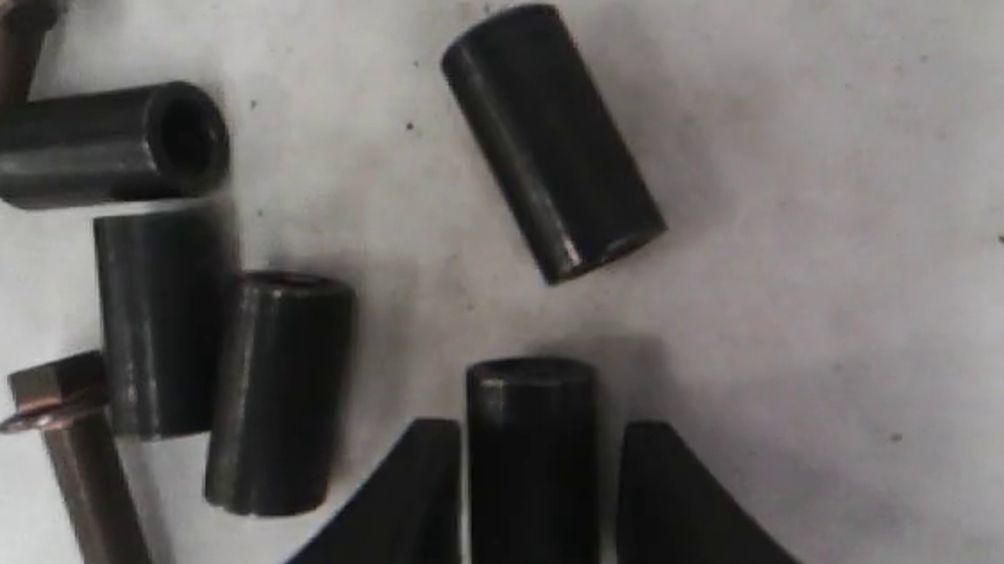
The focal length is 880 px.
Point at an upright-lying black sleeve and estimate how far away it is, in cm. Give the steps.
Position in the image: (531, 491)
Edges: (468, 496), (599, 496)
Size in the image = 599 - 468 = 131 px
Actual size ≈ 1.7 cm
Distance from the camera = focal length × actual size / size in the image = 880 × 1.7 / 131 = 11.4 cm
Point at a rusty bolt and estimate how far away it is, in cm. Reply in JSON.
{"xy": [93, 511], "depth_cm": 14.1}
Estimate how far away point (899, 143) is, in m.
0.111
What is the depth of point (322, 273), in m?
0.137
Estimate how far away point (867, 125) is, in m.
0.112
